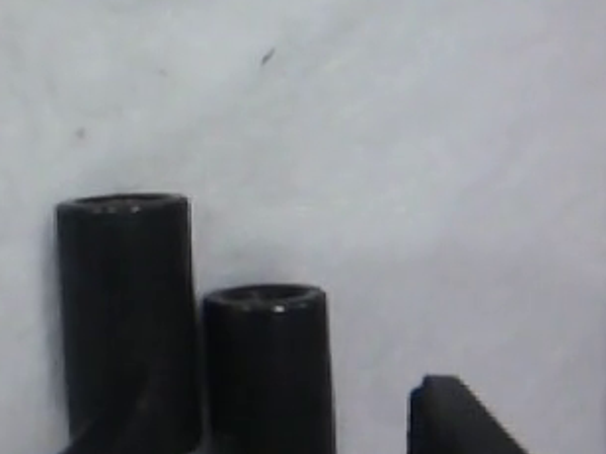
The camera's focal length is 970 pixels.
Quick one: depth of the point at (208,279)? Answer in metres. About 0.140 metres
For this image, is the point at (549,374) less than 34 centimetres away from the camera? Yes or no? Yes
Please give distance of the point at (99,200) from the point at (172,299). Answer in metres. About 0.017 metres
